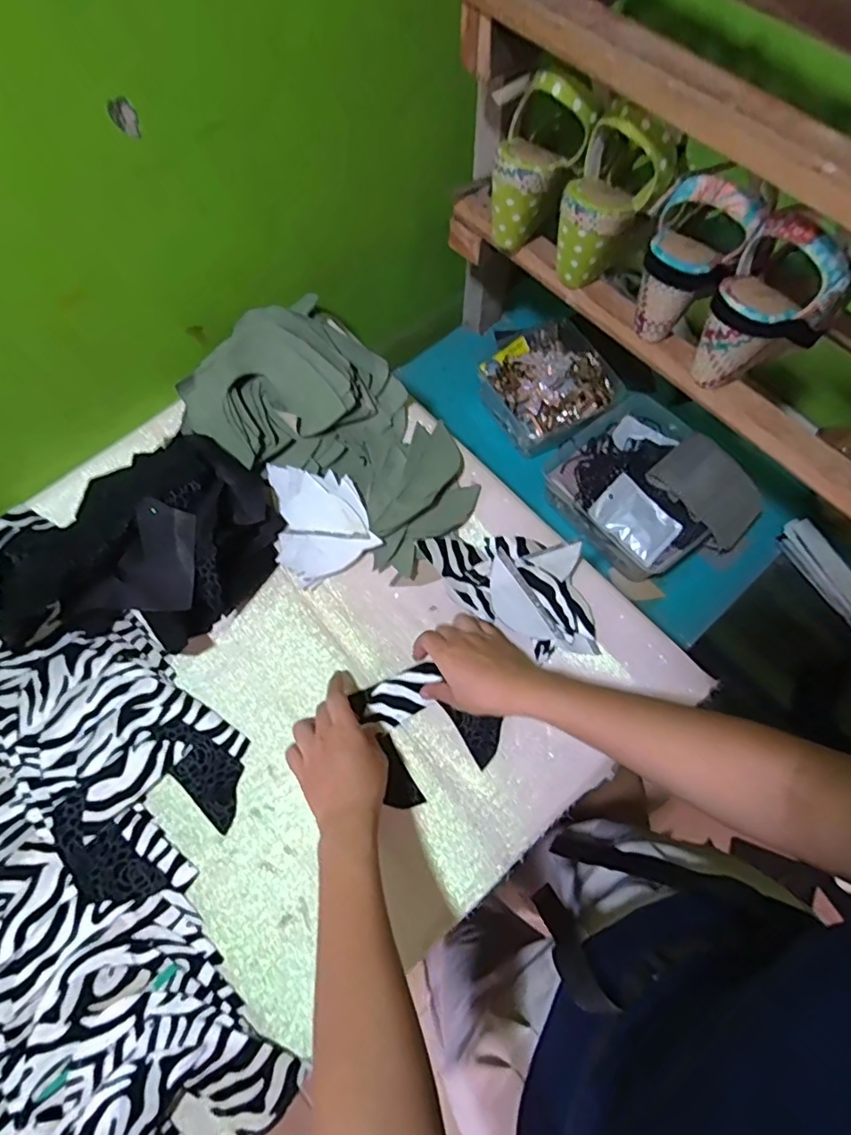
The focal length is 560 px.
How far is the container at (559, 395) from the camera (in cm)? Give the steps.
Endpoints: (496, 336), (569, 438)
Physical span ≈ 17.3 cm
Apparent span = sqrt((569 - 496)^2 + (438 - 336)^2) = 125 px
Depth = focal length * physical span / apparent span = 560 * 17.3 / 125 = 77.5 cm
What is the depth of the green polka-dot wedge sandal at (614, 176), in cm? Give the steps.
Endpoints: (651, 116), (566, 287)
Physical span ≈ 17.4 cm
Apparent span = sqrt((651 - 566)^2 + (287 - 116)^2) = 191 px
Depth = focal length * physical span / apparent span = 560 * 17.4 / 191 = 51.0 cm
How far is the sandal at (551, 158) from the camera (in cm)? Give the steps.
Endpoints: (576, 75), (497, 248)
Physical span ≈ 18.4 cm
Apparent span = sqrt((576 - 497)^2 + (248 - 75)^2) = 190 px
Depth = focal length * physical span / apparent span = 560 * 18.4 / 190 = 54.2 cm
